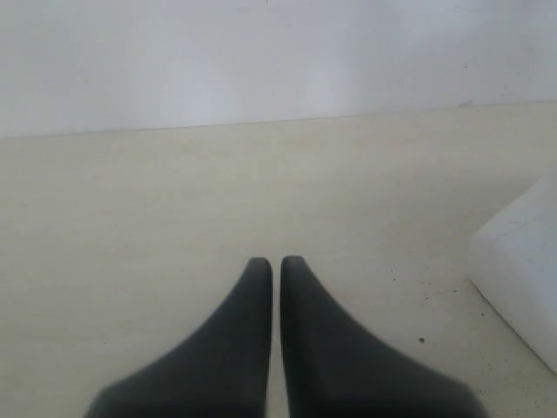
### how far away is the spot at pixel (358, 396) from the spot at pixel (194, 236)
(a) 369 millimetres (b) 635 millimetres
a

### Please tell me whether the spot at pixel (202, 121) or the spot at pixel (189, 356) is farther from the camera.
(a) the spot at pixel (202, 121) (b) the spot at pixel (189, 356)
a

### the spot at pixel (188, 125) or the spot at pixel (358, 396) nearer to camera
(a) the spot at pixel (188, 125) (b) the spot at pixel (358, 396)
b

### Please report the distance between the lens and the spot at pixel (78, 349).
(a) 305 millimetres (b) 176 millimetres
a

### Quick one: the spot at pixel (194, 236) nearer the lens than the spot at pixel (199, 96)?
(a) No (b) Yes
b

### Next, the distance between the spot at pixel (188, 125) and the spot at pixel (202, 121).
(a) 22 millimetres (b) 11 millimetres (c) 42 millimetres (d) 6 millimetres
a

